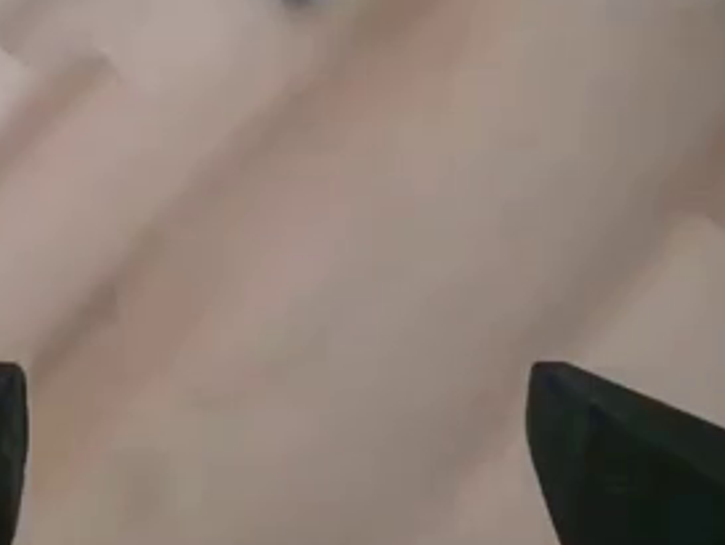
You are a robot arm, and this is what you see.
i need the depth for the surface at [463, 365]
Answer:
11 in
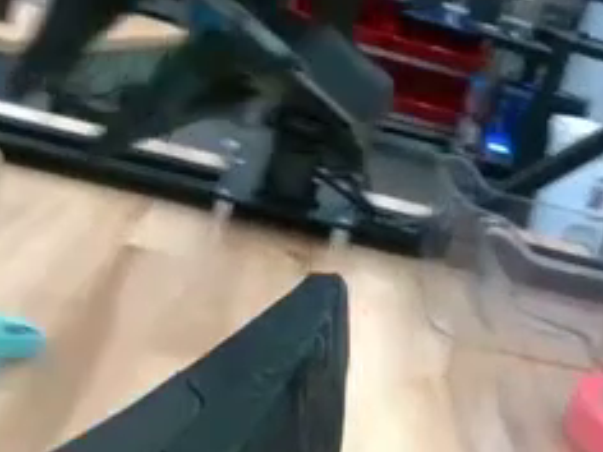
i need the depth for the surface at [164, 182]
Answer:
31 in
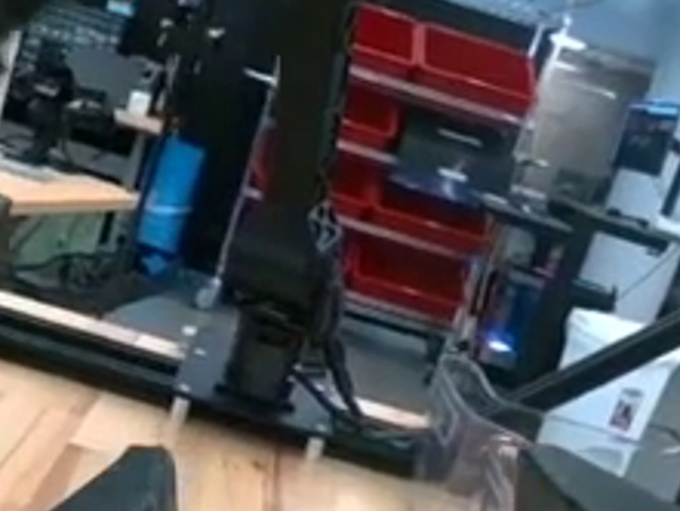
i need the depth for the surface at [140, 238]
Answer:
142 in
